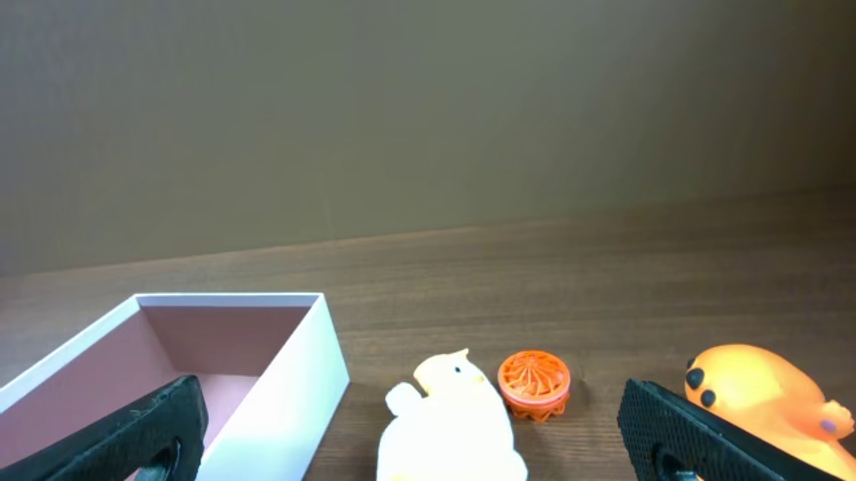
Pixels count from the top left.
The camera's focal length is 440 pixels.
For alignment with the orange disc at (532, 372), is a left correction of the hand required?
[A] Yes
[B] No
B

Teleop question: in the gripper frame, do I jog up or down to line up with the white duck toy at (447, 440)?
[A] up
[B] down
B

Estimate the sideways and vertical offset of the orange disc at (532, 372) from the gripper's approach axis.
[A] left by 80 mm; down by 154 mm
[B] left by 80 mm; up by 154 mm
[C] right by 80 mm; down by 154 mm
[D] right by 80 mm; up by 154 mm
C

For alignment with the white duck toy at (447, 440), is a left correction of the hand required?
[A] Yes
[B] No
B

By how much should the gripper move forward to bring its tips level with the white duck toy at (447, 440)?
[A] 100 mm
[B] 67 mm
A

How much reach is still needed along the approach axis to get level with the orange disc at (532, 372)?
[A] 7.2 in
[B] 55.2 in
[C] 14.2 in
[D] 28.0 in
A

